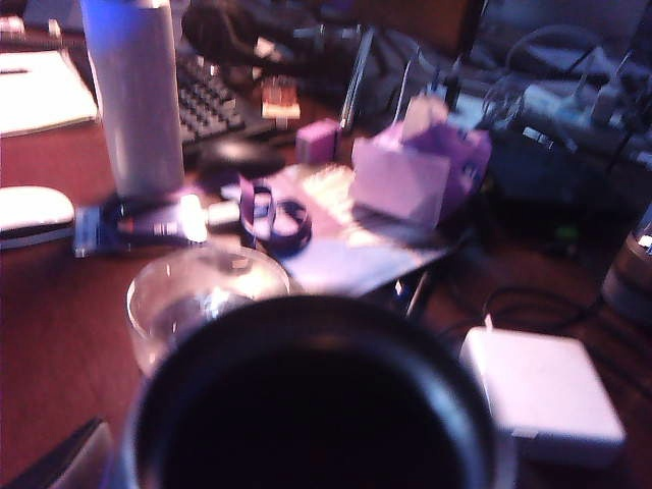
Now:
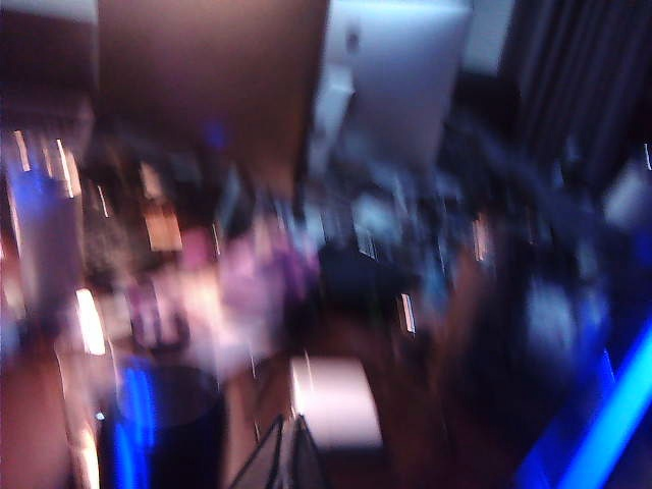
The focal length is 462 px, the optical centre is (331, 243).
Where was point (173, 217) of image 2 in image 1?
[290, 79]
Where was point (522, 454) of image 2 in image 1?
out of view
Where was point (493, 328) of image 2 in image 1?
out of view
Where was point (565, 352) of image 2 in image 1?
out of view
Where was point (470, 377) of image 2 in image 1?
out of view
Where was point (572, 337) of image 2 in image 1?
out of view
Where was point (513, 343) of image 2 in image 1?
out of view
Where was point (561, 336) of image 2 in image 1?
out of view
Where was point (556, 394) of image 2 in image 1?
out of view
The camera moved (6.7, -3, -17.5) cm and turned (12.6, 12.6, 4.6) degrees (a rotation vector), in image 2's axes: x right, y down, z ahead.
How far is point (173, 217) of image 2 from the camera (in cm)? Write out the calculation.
Match in image 1: (290, 79)
Lens distortion: small
Without the rotation = (290, 79) rotated by (-12.6, -12.6, -4.6) degrees = (179, 190)
Shift in y = 190 − 217 = -27 px
Pixels from centre = 190 − 243 = -53 px
Depth = (focal length × move down − pixels from centre × move ahead) / shift = (462 × (-3) − (-53) × (-17.5)) / (-27) = (-1386 − 927.5) / (-27) = -2313.5 / (-27) = 85.7 cm
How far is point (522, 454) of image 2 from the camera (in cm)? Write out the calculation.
Match in image 1: out of view, so can't triangulate
Estimated depth ≈ 46.9 cm
